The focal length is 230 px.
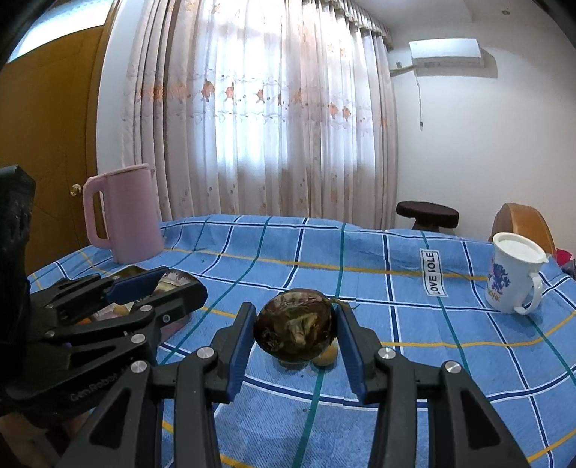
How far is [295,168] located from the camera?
4.773 feet

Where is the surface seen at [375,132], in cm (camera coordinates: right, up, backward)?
(81.8, 97.4, -192.8)

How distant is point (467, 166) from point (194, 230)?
2.424m

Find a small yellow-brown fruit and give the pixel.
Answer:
(326, 360)

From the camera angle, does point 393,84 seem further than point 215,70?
Yes

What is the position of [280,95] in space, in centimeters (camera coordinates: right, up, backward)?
(-5.5, 89.6, -129.5)

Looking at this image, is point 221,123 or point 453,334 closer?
point 453,334

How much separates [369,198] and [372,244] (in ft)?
5.972

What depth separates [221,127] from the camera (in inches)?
44.04

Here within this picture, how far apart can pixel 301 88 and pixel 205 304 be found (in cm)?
145.0

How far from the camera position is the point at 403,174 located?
225.5 cm

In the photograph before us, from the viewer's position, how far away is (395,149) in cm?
211.3

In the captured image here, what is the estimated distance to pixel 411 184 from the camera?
222.6cm

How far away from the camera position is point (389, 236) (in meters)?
0.374

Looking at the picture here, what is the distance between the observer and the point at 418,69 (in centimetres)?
174.1

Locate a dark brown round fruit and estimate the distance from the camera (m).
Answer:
(294, 328), 0.099 m

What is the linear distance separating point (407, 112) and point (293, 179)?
5.582 ft

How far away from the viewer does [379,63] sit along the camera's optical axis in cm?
179.8

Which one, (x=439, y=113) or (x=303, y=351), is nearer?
(x=303, y=351)
